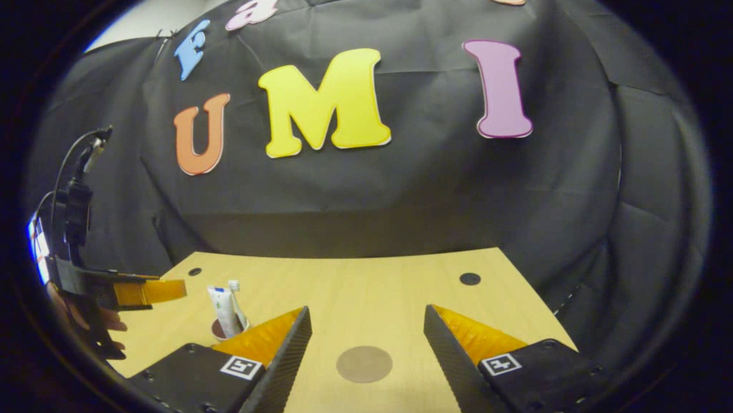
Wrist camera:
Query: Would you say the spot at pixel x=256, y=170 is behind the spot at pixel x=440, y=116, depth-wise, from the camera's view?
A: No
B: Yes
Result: B
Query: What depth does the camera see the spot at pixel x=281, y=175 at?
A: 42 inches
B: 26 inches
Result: B
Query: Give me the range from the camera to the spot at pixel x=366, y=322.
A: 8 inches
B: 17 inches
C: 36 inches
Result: B
